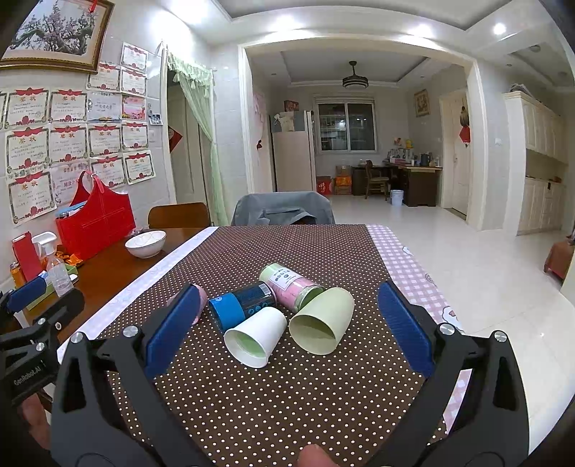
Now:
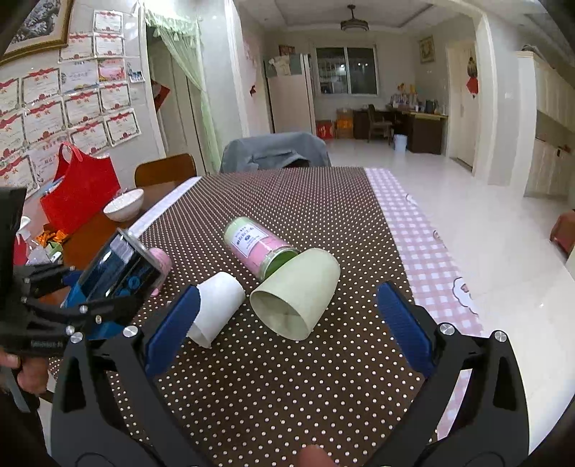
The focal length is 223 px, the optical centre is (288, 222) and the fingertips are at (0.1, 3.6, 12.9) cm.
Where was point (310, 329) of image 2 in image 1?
[334, 346]
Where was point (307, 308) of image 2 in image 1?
[335, 327]
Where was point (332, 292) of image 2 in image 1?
[349, 320]
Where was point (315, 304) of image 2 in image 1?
[339, 325]
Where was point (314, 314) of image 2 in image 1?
[339, 333]
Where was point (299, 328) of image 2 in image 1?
[325, 347]
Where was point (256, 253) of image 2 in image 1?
[292, 289]
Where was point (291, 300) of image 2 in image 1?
[325, 319]
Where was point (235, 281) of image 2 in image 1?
[279, 312]
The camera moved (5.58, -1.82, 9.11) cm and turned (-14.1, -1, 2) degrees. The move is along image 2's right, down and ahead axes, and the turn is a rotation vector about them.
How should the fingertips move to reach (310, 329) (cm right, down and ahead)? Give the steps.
Match in image 1: (334, 346)
Lens distortion: too large to triangulate
Depth ≈ 21.2 cm
Right of the camera ≈ 2.3 cm
Down from the camera ≈ 11.1 cm
From the fingertips = (right, down, depth) − fingertips = (2.3, 11.1, 21.2) − (0.1, 3.6, 12.9) = (2.2, 7.5, 8.3) cm
Between the fingers? no
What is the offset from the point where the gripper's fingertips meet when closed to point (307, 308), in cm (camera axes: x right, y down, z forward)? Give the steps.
Match in image 1: (335, 327)
Lens distortion: too large to triangulate
Depth ≈ 21.1 cm
Right of the camera ≈ 1.9 cm
Down from the camera ≈ 8.6 cm
From the fingertips = (right, down, depth) − fingertips = (1.9, 8.6, 21.1) − (0.1, 3.6, 12.9) = (1.8, 5.0, 8.2) cm
Between the fingers? no
